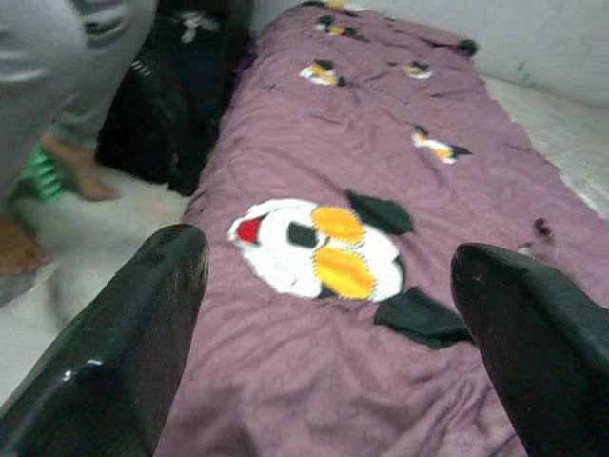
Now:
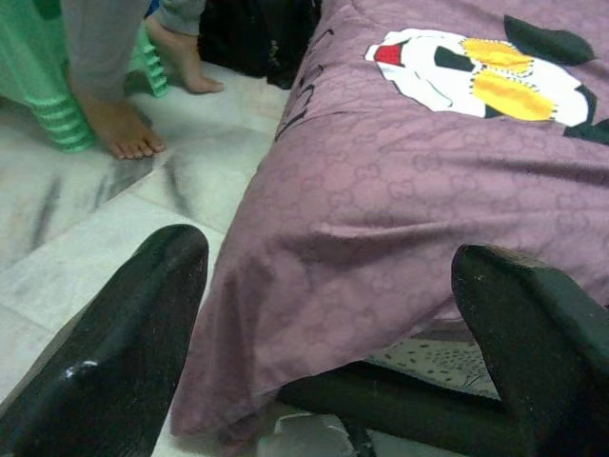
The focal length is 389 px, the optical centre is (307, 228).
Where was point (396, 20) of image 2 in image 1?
[262, 188]
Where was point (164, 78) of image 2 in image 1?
[56, 185]
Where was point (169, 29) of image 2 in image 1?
[65, 143]
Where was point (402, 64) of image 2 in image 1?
[259, 241]
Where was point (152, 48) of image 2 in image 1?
[45, 158]
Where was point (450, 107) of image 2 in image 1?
[292, 285]
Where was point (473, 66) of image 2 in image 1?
[317, 241]
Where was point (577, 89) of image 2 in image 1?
[395, 259]
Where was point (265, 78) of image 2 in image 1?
[166, 185]
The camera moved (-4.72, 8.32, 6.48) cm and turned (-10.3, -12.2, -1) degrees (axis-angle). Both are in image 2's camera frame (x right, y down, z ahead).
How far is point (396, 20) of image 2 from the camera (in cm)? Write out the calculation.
Same point in image 1: (262, 188)
Lens distortion: small
With the camera's turn undone = (262, 188) rotated by (10.3, 12.2, 1) degrees = (347, 115)
Parallax in y = 115 - 20 = 95 px
Pixels from centre = 115 - 228 = -113 px
Depth = (focal length · move down - pixels from centre · move ahead) / parallax = (389 · 8.32 - (-113) · 6.48) / 95 = (3236.48 - (-732.24)) / 95 = 3968.72 / 95 = 41.8 cm
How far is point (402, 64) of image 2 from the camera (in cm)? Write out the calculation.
Same point in image 1: (259, 241)
Lens distortion: small
With the camera's turn undone = (259, 241) rotated by (10.3, 12.2, 1) degrees = (343, 170)
Parallax in y = 170 - 64 = 106 px
Pixels from centre = 170 - 228 = -58 px
Depth = (focal length · move down - pixels from centre · move ahead) / parallax = (389 · 8.32 - (-58) · 6.48) / 106 = (3236.48 - (-375.84)) / 106 = 3612.32 / 106 = 34.1 cm
